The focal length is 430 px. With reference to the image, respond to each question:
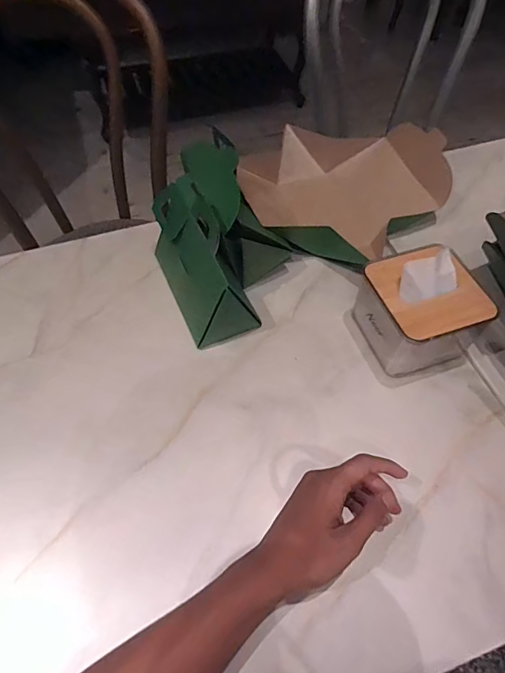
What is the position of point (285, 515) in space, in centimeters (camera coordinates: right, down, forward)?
(2.8, 15.6, 37.0)

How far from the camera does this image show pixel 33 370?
494 millimetres

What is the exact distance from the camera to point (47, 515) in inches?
16.13

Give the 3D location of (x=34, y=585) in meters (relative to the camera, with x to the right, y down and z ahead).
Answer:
(-0.194, 0.222, 0.380)

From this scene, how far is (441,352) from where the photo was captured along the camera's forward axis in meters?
0.50

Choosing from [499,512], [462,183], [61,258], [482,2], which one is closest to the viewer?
[499,512]

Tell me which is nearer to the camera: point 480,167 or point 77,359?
point 77,359

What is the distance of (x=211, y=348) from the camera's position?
508mm

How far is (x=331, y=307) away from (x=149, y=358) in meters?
0.24

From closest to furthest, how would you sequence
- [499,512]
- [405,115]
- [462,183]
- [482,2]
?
[499,512], [462,183], [482,2], [405,115]

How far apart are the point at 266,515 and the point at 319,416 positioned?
0.12m

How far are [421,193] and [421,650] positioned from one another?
0.54 m

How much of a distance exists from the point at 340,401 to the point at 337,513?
0.489ft

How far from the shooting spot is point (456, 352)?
1.641 feet

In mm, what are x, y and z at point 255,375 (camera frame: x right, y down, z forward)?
(4, 45, 491)

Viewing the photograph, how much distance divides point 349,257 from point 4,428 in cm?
46.4

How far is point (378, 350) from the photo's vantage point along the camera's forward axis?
506mm

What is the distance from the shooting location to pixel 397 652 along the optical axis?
13.83 inches

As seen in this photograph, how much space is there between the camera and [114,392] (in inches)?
19.18

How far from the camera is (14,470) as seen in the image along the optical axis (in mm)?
434

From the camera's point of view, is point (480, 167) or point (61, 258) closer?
point (61, 258)

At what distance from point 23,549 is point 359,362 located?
0.39 metres

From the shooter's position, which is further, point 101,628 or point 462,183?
point 462,183
